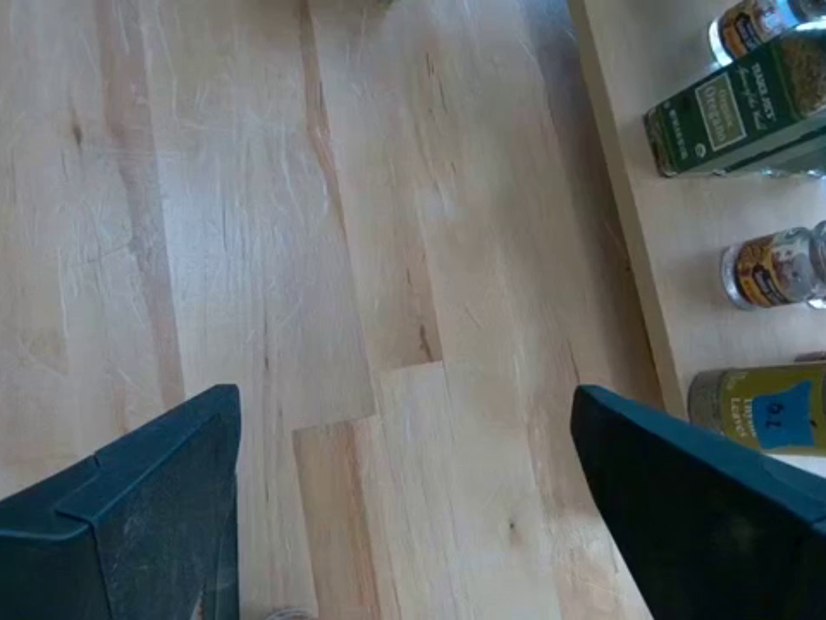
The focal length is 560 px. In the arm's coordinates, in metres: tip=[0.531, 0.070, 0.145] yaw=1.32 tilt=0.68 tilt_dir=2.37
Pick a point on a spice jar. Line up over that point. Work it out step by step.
Spice jar: at (795, 266)
Going straight down, the gripper lands at: (250, 419)
Gap right in the image ~ 0.270 m
Gap up in the image ~ 0.082 m
Image right, in the arm's axes = (cos(yaw), sin(yaw)) = (cos(1.32), sin(1.32)) = (0.248, 0.969)
Image up, in the arm's axes = (-sin(yaw), cos(yaw)) = (-0.969, 0.248)
Move = gap right * image right + gap up * image up = 0.270 * (0.248, 0.969) + 0.082 * (-0.969, 0.248) = (-0.012, 0.282) m
New position = tip + move = (0.531, 0.070) + (-0.012, 0.282) = (0.519, 0.352) m
Length of the move = sqrt((-0.012)**2 + 0.282**2) = 0.282 m
Lined up before moving (within 0.02 m)? 0.282 >= 0.02, so no
